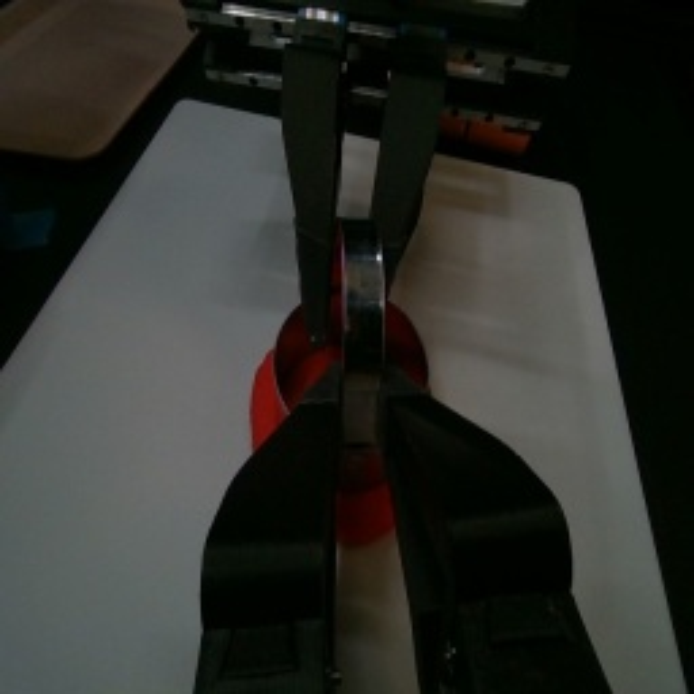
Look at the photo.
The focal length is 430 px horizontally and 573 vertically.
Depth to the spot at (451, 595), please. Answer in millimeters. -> 72 millimeters
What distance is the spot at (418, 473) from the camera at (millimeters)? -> 89 millimeters
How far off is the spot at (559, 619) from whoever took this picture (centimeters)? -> 6.9 centimeters
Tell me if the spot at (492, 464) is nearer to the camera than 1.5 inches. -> no
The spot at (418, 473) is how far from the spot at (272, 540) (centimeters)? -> 3.2 centimeters
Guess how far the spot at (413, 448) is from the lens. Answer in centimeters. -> 9.5 centimeters
